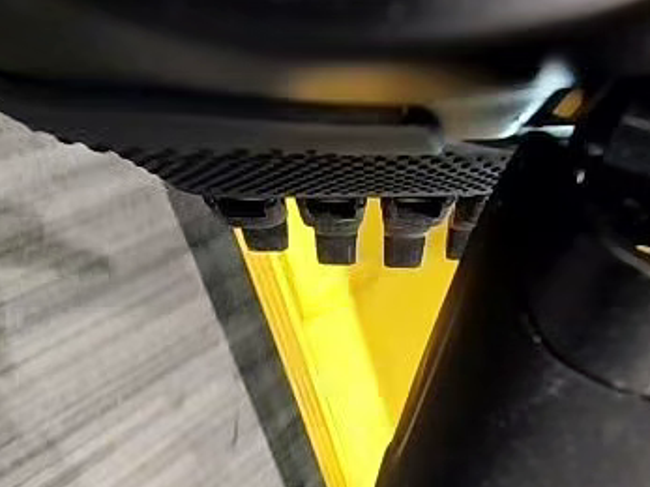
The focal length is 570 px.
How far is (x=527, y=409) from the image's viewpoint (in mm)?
67

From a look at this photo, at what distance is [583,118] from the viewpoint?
64mm

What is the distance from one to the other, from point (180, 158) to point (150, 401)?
2.207 feet

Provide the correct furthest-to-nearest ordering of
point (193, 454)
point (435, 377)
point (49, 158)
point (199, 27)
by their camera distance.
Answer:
point (193, 454) > point (49, 158) > point (435, 377) > point (199, 27)

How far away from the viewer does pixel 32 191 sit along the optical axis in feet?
2.021

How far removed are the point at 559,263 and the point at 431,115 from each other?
0.022m

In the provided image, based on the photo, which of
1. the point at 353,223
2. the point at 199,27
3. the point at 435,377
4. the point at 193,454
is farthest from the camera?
the point at 193,454

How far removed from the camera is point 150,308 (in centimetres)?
70.1

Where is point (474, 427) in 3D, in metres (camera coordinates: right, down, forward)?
(0.020, 0.025, 0.072)

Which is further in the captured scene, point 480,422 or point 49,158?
point 49,158

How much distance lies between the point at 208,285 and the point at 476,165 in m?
0.683

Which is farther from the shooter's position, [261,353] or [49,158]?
[261,353]

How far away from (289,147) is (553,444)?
0.050m

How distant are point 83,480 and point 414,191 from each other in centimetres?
67.4

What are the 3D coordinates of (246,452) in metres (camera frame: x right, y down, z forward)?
(-0.112, 0.301, 0.800)

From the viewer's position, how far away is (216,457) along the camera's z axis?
0.767m

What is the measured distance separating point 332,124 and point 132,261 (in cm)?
65.7

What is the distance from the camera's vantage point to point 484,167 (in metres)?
0.097

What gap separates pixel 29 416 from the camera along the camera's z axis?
24.03 inches

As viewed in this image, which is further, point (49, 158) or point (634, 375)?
point (49, 158)

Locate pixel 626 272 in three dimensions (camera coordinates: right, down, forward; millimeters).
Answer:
(33, 3, 58)

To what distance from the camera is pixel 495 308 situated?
0.069 m

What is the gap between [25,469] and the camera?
60.7 cm
